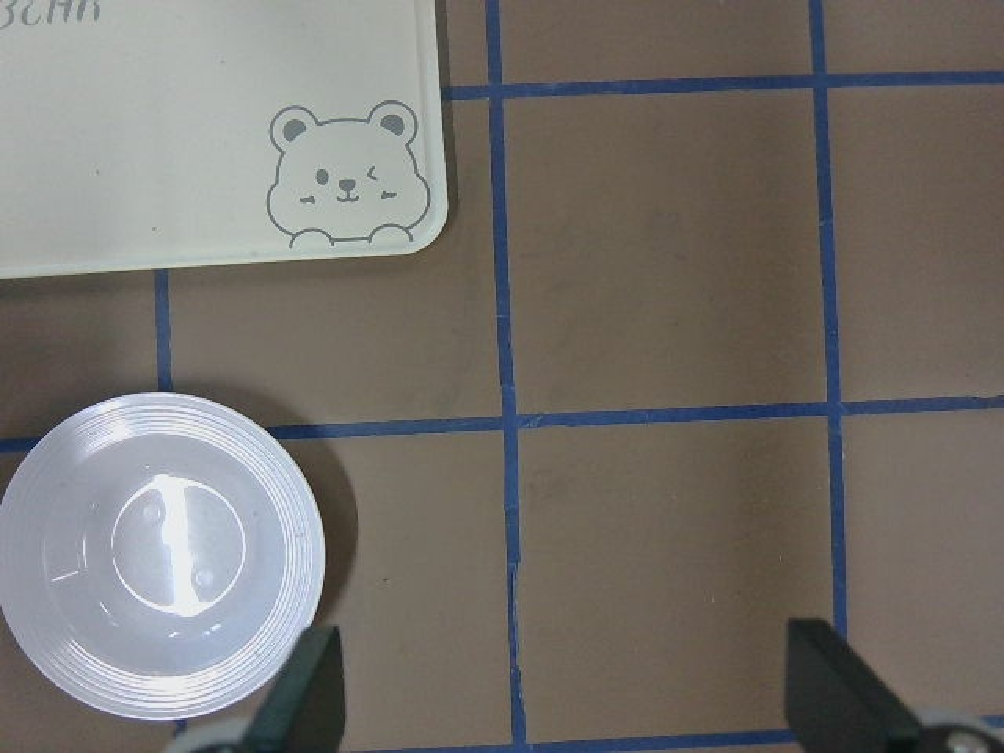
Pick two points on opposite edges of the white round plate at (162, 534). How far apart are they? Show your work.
Physical size ~ 22.4 cm
Edge pixels: (162, 394), (162, 719)
Size in the image = 719 - 394 = 325 px
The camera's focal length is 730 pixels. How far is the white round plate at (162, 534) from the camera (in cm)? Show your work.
Distance from the camera = focal length * physical size / size in the image = 730 * 22.4 / 325 = 50.3 cm
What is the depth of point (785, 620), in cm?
53.5
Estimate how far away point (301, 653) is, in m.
0.133
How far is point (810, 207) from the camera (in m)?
0.532
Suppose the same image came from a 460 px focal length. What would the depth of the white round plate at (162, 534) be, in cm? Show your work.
Distance from the camera = focal length * physical size / size in the image = 460 * 22.4 / 325 = 31.7 cm
